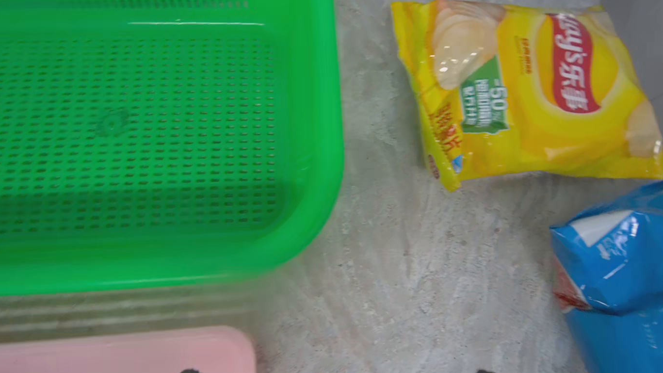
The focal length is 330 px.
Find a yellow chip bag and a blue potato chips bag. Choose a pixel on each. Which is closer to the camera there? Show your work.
Yellow chip bag: at (530, 98), depth: about 24.6 cm
Blue potato chips bag: at (659, 285), depth: about 20.4 cm
Depths: 20.4 < 24.6
Answer: blue potato chips bag
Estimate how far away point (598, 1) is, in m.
0.358
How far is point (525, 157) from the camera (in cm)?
25.2
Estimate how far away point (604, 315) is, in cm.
22.0
